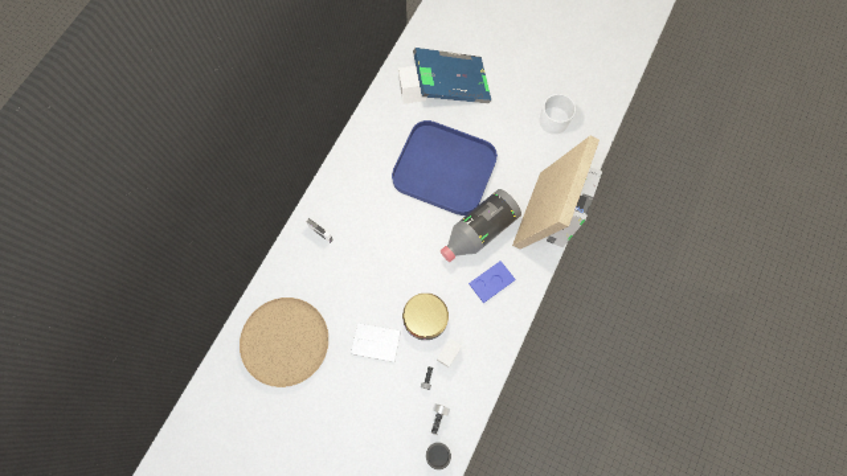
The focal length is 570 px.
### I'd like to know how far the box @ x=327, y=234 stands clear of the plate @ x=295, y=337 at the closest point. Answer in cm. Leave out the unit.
12.3

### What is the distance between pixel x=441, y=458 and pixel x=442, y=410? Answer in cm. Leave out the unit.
8.2

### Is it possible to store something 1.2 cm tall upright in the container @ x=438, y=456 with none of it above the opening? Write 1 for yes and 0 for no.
1

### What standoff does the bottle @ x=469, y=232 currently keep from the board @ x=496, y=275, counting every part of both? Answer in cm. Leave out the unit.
3.8

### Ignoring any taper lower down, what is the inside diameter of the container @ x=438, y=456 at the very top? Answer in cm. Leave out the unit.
3.6

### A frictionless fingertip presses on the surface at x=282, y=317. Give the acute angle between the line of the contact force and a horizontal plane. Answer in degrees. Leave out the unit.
90

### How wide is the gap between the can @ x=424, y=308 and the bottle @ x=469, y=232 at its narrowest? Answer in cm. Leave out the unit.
6.8

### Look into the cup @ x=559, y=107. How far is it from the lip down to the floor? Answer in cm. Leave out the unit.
4.7

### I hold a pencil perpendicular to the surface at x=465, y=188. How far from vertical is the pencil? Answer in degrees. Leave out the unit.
0

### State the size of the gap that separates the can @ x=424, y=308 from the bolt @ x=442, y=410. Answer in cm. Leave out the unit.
11.2

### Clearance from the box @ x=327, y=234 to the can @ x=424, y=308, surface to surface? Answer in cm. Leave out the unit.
19.5

